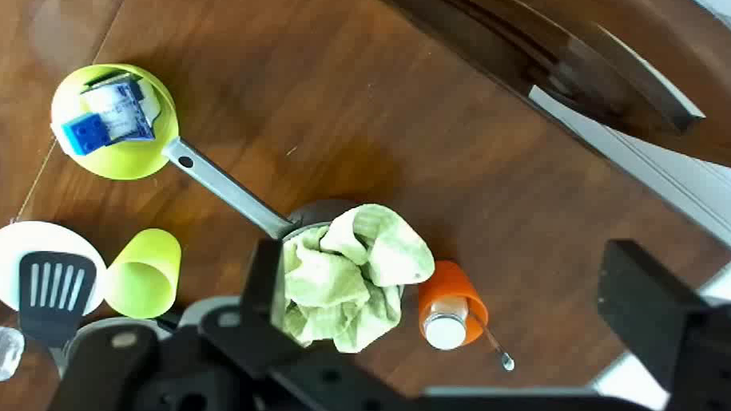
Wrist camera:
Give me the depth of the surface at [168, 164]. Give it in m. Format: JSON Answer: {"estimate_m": 0.631}
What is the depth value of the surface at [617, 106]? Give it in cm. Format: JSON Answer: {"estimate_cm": 68.5}
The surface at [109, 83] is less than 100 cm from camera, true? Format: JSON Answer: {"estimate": true}
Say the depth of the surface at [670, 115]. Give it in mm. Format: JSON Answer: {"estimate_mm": 606}
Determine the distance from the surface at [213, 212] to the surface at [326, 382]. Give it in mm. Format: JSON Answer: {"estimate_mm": 599}
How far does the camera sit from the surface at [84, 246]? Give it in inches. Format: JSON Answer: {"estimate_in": 25.2}
